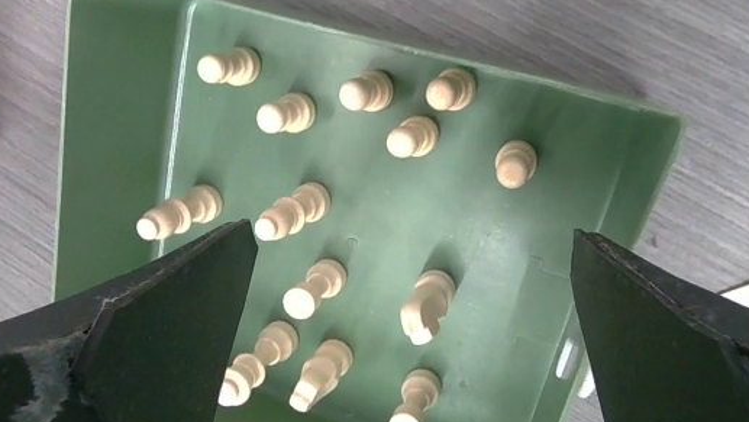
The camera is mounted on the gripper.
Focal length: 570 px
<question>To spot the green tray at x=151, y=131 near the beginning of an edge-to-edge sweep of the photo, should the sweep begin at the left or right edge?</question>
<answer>Left.</answer>
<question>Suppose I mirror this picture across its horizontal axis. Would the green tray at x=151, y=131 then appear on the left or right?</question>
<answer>Left.</answer>
